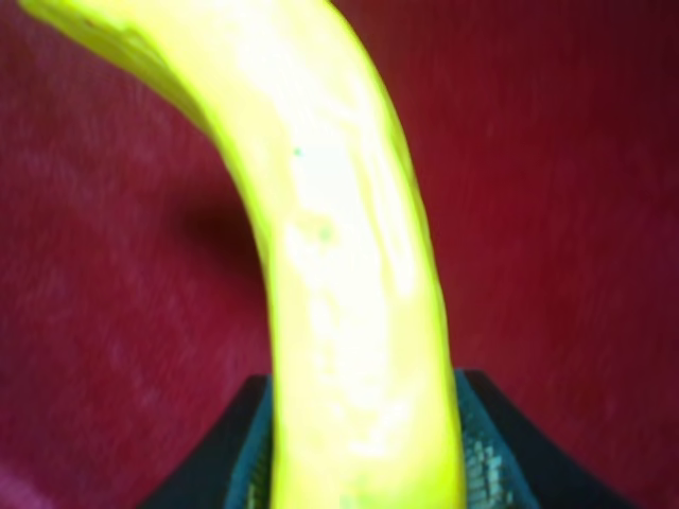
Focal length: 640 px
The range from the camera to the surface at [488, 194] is 0.22 m.
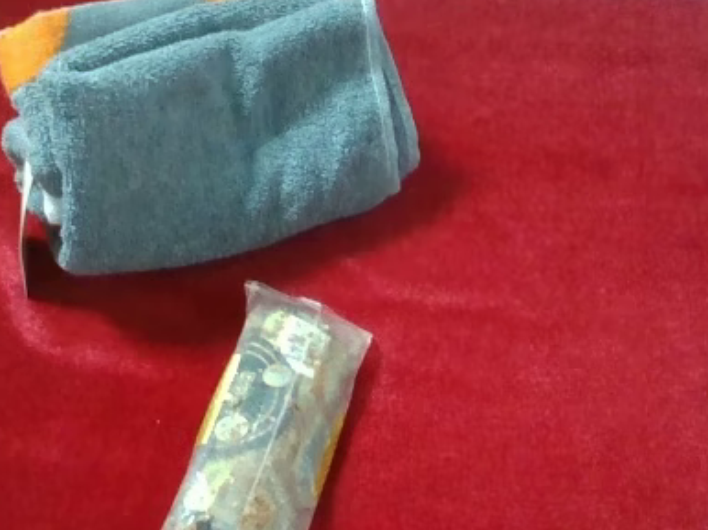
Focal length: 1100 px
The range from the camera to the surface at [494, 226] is 0.52 m.
